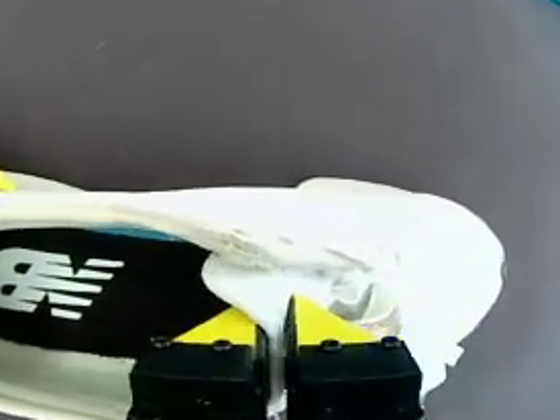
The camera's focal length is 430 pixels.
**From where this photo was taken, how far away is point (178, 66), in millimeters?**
The depth is 209 millimeters.

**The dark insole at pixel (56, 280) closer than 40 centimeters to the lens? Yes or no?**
yes

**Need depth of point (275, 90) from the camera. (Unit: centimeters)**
Point (275, 90) sits about 22.7 centimeters away.

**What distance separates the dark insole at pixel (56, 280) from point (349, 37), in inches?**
Around 8.2 inches.

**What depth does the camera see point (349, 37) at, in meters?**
Looks like 0.243 meters.

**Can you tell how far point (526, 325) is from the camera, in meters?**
Roughly 0.300 meters from the viewpoint.

